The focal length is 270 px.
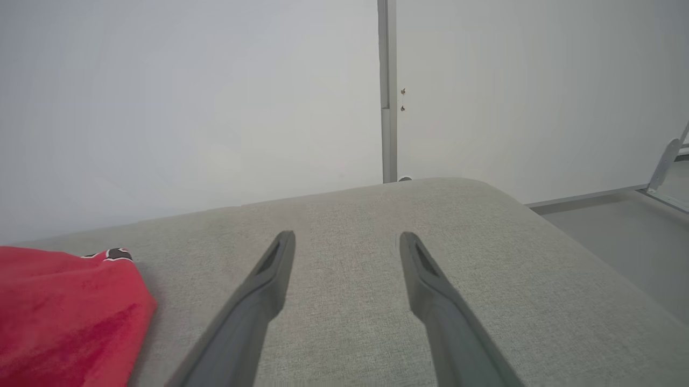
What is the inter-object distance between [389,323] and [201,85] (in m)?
0.519

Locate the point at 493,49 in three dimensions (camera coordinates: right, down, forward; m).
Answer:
(0.363, -0.349, 0.640)

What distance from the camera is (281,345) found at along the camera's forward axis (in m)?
0.213

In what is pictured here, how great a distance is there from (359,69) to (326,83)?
73mm

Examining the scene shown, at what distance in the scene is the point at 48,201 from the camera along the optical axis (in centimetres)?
53.4

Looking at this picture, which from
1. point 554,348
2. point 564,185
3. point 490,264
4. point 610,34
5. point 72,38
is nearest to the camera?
point 554,348

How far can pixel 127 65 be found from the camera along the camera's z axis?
461 mm

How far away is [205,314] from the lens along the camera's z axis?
0.240 m

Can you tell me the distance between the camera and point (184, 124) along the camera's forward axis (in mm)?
526

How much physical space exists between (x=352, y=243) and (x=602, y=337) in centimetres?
23.2

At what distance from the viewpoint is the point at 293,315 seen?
23.5 centimetres

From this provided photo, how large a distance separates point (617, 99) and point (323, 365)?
3.538ft

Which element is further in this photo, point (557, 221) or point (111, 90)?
point (557, 221)

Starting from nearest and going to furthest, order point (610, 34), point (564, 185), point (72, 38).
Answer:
point (72, 38) < point (610, 34) < point (564, 185)

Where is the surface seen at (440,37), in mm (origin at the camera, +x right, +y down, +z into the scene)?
(221, -355, 607)

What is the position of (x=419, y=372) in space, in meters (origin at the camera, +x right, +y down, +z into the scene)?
(0.054, 0.130, 0.190)

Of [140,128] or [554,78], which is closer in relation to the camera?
[140,128]

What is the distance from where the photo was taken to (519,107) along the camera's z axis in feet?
2.366

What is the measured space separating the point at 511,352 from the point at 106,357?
29.8 centimetres

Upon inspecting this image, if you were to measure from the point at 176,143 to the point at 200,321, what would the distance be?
0.428 metres

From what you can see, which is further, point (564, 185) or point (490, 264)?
point (564, 185)

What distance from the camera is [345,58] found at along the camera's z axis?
1.750 ft

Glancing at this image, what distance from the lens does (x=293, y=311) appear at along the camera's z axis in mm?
239
